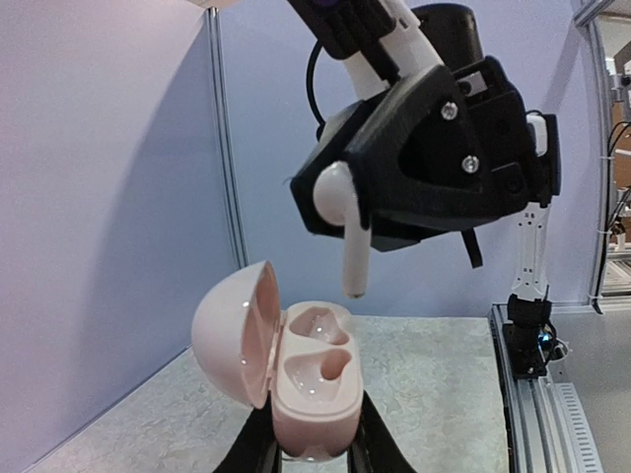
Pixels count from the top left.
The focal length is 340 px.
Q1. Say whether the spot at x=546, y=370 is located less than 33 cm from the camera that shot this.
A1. No.

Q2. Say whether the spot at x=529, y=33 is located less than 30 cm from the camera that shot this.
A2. No.

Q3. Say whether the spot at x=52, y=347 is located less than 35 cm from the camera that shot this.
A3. No.

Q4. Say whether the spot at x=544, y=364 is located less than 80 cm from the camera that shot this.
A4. Yes.

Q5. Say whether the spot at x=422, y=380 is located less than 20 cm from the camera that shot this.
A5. No.

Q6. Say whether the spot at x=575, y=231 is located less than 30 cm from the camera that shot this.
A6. No.

